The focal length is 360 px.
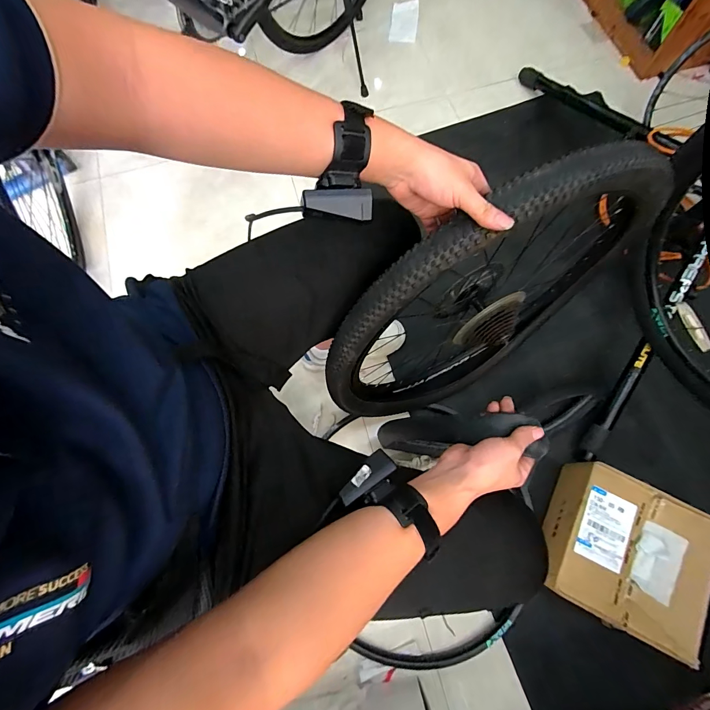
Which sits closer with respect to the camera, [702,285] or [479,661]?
[479,661]

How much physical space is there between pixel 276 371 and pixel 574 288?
0.714 meters

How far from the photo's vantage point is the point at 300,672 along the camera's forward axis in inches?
9.68

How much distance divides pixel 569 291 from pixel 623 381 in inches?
10.82

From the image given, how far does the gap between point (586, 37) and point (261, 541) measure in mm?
2133

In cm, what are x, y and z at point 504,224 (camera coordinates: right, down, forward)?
(15.3, -13.4, 36.5)

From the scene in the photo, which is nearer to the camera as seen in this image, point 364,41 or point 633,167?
point 633,167

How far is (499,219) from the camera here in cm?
36.7

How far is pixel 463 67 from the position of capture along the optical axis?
1363 mm

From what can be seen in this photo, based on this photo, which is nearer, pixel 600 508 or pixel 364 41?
pixel 600 508

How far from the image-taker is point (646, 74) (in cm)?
131.9

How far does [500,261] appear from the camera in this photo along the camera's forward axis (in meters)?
0.637

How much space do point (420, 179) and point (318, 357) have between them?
1.919 ft

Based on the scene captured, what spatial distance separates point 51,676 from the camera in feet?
0.577

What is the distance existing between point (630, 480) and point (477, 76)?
1457 mm

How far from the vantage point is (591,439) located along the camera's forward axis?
0.882 m

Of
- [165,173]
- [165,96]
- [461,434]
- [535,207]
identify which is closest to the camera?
[165,96]

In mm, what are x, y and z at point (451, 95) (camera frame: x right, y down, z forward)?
(364, -982, 1350)

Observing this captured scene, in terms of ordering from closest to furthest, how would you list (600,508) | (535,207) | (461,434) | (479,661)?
(535,207)
(461,434)
(600,508)
(479,661)

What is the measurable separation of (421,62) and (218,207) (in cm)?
96.9

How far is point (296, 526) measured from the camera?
1.250ft

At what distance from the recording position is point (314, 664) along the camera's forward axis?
253 millimetres

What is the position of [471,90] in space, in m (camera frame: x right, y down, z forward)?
(0.441, -1.002, 1.351)
